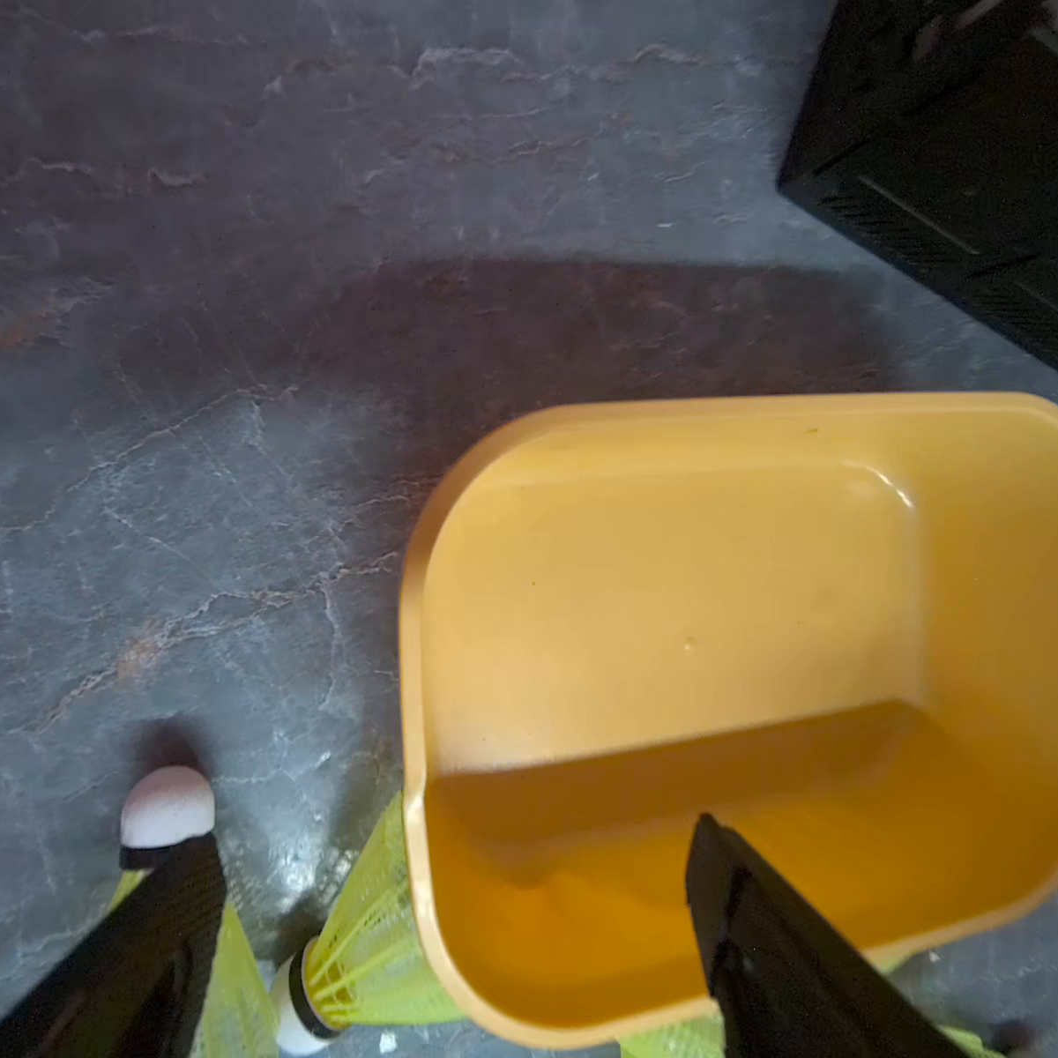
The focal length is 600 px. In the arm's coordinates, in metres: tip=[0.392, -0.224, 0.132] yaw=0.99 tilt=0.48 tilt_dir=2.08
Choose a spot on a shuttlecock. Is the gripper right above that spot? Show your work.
Shuttlecock: pixel (355, 979)
Spot straight below the gripper: (406, 734)
Offset right in the image ≈ -0.011 m
Offset up in the image ≈ -0.079 m
Image right, in the arm's axes = (cos(yaw), sin(yaw)) = (cos(0.99), sin(0.99)) = (0.549, 0.836)
Image up, in the arm's axes = (-sin(yaw), cos(yaw)) = (-0.836, 0.549)
Move = offset right * image right + offset up * image up = -0.011 * (0.549, 0.836) + (-0.079) * (-0.836, 0.549) = (0.060, -0.053) m
New position = tip + move = (0.392, -0.224) + (0.060, -0.053) = (0.452, -0.277) m
Distance to move = sqrt(0.060^2 + (-0.053)^2) = 0.080 m
Lined up (within 0.02 m)? 0.080 >= 0.02, so no
